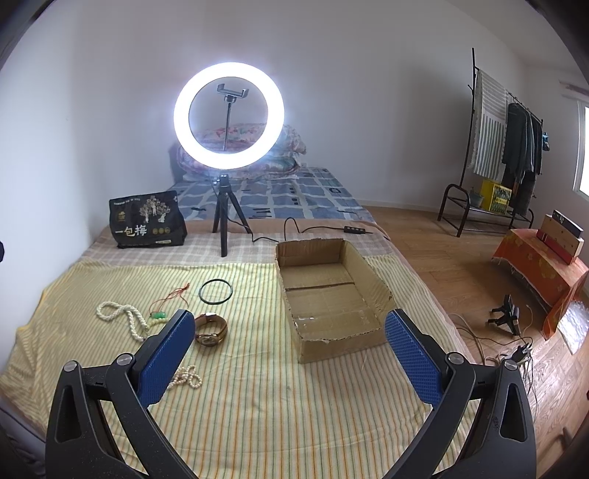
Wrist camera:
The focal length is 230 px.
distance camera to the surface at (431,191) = 183.9 cm
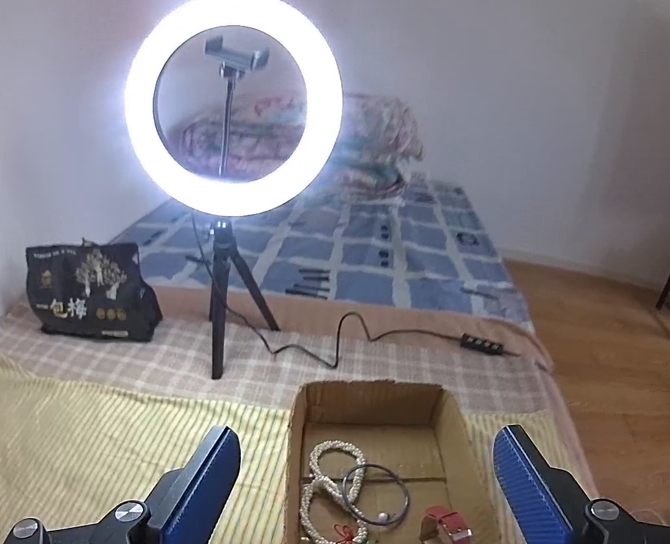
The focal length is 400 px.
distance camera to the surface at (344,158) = 116.7 cm
